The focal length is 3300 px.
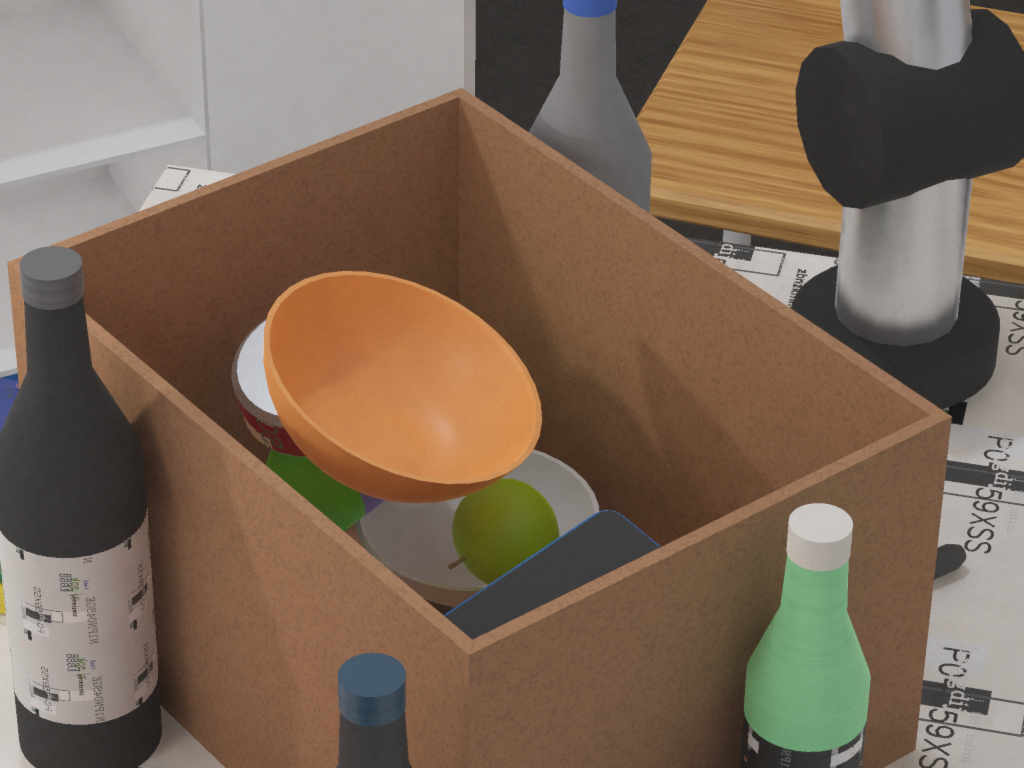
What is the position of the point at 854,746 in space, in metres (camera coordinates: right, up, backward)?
(0.166, -0.175, -1.595)

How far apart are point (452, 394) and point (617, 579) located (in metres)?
0.273

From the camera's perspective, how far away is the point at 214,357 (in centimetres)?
185.2

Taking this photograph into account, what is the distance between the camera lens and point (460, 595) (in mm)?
1800

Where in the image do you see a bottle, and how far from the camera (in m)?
(809, 657), 1.563 m

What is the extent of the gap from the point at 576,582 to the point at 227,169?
1.421 m

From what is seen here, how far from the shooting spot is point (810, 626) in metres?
1.557

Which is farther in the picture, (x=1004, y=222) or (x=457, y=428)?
(x=1004, y=222)

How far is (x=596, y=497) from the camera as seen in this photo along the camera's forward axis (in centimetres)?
191.2

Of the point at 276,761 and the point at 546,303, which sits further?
the point at 546,303

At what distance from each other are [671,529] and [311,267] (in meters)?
0.252

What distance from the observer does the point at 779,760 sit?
1.592m

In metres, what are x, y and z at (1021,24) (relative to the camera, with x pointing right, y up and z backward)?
(0.475, 0.335, -3.074)

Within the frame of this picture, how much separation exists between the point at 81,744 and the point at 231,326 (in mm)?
266

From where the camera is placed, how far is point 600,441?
6.188 ft

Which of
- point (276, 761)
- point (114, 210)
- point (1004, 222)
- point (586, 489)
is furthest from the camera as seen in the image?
point (114, 210)

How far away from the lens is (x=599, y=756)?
1.578 meters

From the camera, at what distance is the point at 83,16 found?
3176mm
